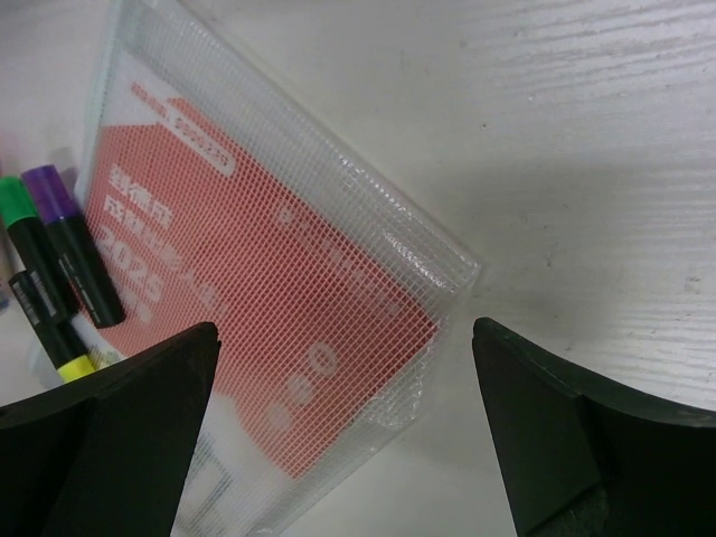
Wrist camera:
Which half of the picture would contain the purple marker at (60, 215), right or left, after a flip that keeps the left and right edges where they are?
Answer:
left
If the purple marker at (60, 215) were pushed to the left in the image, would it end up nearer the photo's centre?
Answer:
no
